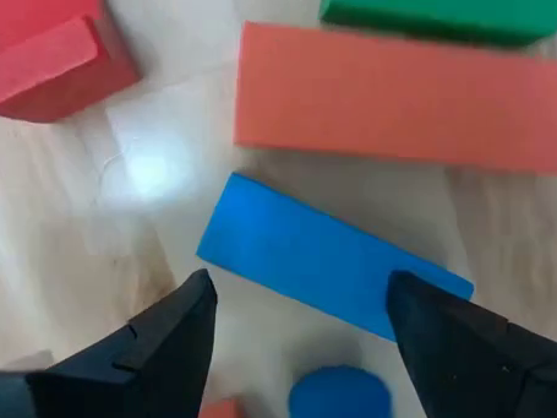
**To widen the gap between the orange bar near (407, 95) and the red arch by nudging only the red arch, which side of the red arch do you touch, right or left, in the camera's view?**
right

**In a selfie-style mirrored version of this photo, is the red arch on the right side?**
yes

